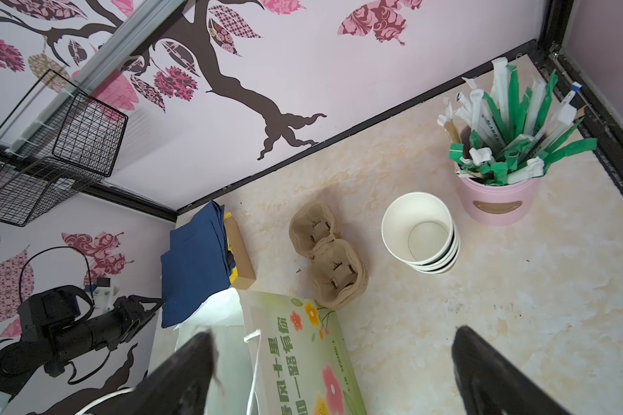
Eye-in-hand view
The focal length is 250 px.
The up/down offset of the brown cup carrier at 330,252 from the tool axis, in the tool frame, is 227mm down.
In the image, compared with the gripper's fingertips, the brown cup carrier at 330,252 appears higher.
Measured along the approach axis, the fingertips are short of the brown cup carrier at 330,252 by 337mm.
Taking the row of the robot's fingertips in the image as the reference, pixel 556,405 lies below it.
